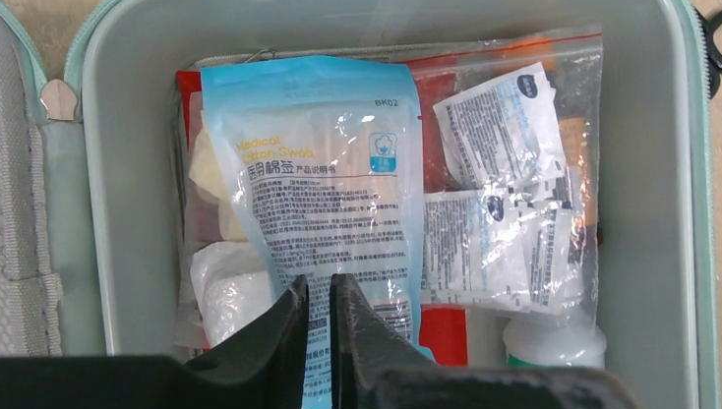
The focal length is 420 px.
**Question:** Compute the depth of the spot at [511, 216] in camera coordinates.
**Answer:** 18.3 centimetres

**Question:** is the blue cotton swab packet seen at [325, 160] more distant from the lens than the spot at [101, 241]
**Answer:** yes

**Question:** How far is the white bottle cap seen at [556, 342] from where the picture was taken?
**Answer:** 19.0 centimetres

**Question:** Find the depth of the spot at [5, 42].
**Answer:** 13.0 centimetres

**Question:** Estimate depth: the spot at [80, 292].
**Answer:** 13.9 centimetres

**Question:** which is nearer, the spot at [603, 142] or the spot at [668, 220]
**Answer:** the spot at [668, 220]

